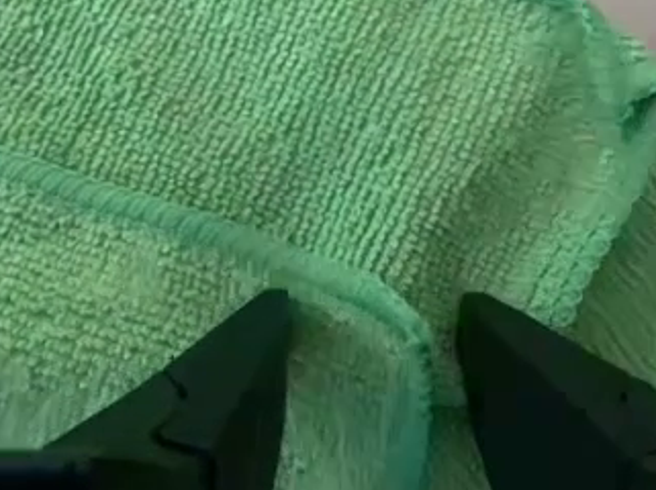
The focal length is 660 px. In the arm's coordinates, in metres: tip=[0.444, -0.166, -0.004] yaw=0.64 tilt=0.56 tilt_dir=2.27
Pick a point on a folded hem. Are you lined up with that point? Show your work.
Folded hem: at (362, 297)
Spot straight below the gripper: (387, 325)
Offset right in the image ≈ -0.003 m
Offset up in the image ≈ 0.004 m
Image right, in the arm's axes = (cos(yaw), sin(yaw)) = (cos(0.64), sin(0.64)) = (0.802, 0.597)
Image up, in the arm's axes = (-sin(yaw), cos(yaw)) = (-0.597, 0.802)
Move = offset right * image right + offset up * image up = -0.003 * (0.802, 0.597) + 0.004 * (-0.597, 0.802) = (-0.005, 0.001) m
Goal = tip + move = (0.444, -0.166) + (-0.005, 0.001) = (0.439, -0.165) m
Length of the move = sqrt((-0.005)^2 + 0.001^2) = 0.005 m
Lined up (within 0.02 m)? 0.005 < 0.02, so yes
